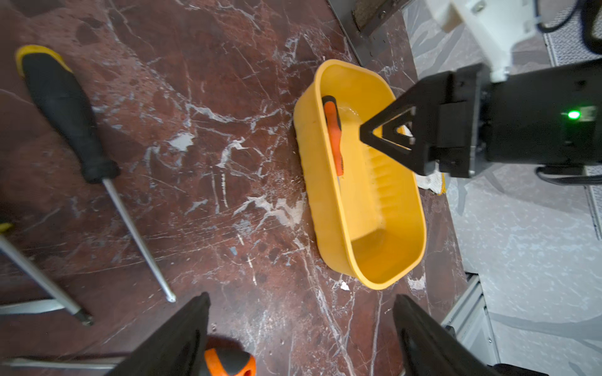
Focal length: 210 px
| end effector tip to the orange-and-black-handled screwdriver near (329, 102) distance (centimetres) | 24.2 |
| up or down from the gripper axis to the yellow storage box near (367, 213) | down |
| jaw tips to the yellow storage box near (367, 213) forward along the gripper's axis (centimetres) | 21.4 |
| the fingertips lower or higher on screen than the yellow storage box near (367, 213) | lower |
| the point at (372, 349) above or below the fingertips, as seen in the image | below |
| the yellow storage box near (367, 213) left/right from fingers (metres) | right by 0.106 |
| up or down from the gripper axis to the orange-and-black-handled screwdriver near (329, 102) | up |
